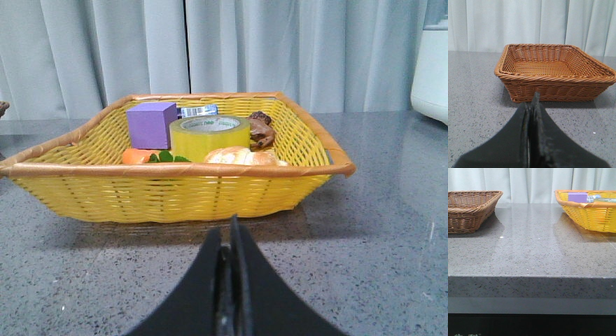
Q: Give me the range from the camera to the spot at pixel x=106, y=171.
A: ~26.4 centimeters
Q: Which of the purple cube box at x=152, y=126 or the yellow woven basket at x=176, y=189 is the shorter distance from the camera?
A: The yellow woven basket
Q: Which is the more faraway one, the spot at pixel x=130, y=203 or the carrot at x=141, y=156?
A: The carrot at x=141, y=156
